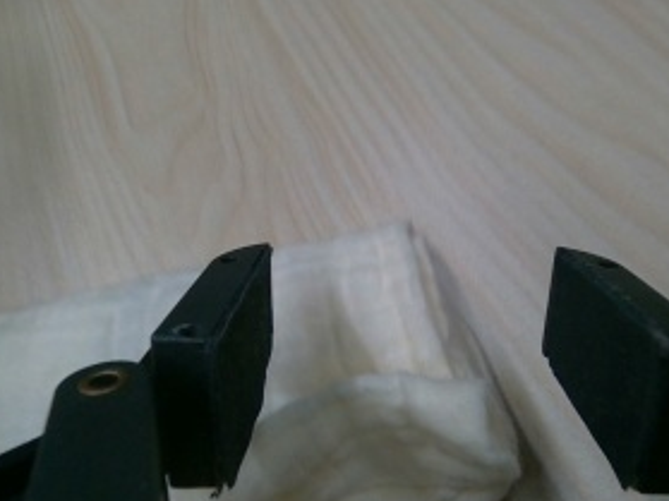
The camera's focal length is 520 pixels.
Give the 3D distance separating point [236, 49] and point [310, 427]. About 0.151 metres.
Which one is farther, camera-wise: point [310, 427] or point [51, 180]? Point [51, 180].
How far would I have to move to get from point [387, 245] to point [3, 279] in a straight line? About 0.113 metres.
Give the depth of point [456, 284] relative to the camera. About 0.135 metres.
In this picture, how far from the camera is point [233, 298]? About 0.077 metres.
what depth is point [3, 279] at About 0.153 metres.
